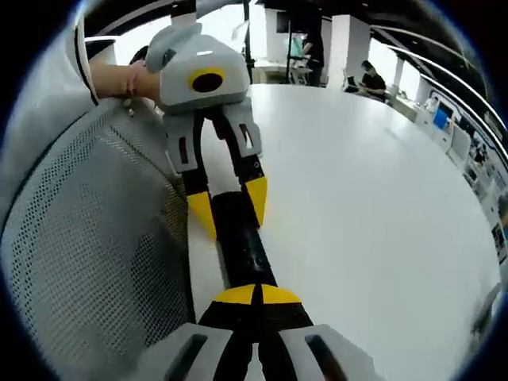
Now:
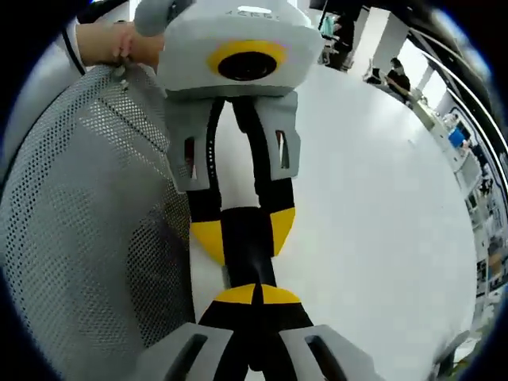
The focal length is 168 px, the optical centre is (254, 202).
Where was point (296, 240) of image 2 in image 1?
[281, 217]
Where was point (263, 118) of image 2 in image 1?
[230, 118]
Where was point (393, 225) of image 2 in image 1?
[381, 198]
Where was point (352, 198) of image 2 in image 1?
[332, 180]
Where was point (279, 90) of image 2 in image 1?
[235, 97]
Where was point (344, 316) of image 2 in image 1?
[348, 285]
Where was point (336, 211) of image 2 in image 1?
[317, 191]
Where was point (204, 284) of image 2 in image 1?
[200, 261]
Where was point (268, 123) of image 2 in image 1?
[233, 121]
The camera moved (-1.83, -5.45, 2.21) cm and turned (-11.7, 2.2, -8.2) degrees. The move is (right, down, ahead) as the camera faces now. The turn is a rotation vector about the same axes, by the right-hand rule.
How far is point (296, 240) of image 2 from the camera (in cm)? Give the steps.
Same point in image 1: (281, 217)
Lens distortion: small
With the camera's turn undone = (281, 217) rotated by (11.7, -2.2, 8.2) degrees = (274, 186)
Parallax in y = 186 − 240 = -54 px
Pixels from centre = 186 − 202 = -16 px
Depth = (focal length × move down − pixels from centre × move ahead) ÷ parallax = (168 × (-5.45) − (-16) × 2.21) ÷ (-54) = (-915.6 − (-35.36)) ÷ (-54) = -880.24 ÷ (-54) = 16.3 cm
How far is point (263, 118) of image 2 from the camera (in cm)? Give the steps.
Same point in image 1: (230, 118)
Lens distortion: too large to triangulate
Depth by eye ≈ 9.6 cm
